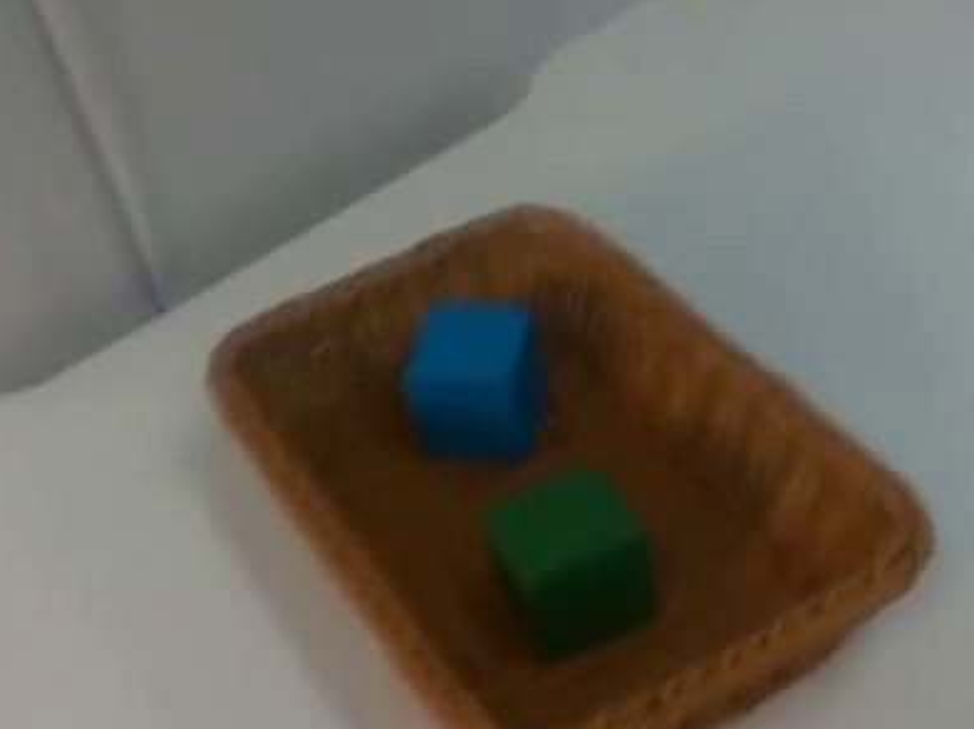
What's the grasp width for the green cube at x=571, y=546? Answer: approximately 5.5 cm
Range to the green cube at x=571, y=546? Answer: approximately 56.8 cm
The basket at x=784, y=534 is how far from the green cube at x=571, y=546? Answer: approximately 10.1 cm
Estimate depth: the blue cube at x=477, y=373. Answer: approximately 65.0 cm
